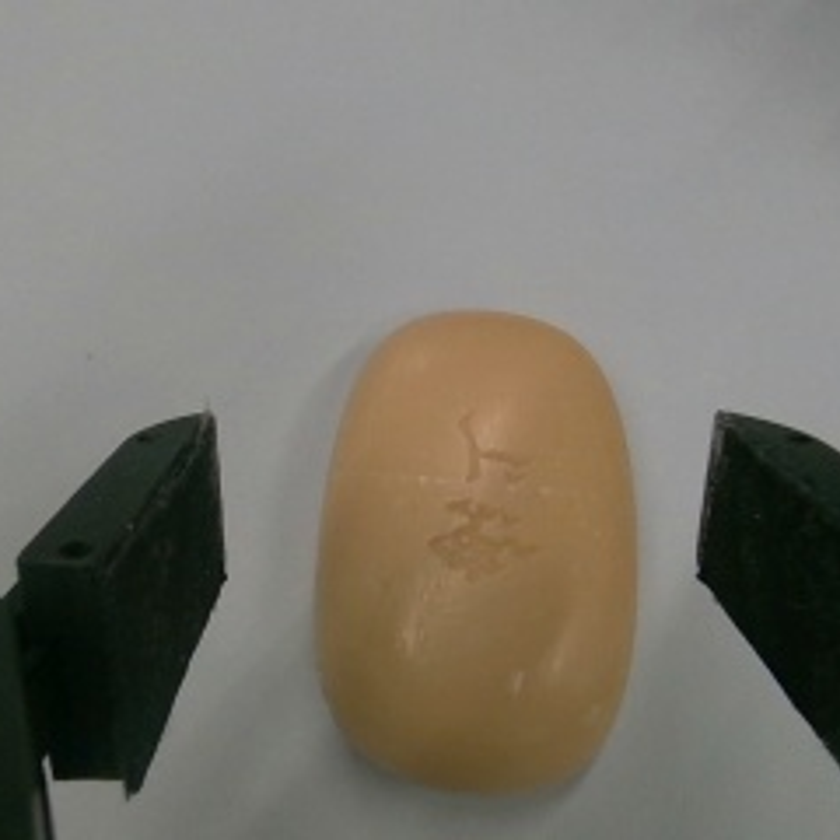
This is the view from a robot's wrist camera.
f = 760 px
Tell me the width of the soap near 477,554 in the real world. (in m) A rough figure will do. 0.06m wide.
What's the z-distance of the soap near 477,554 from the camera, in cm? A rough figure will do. It's about 13cm away.
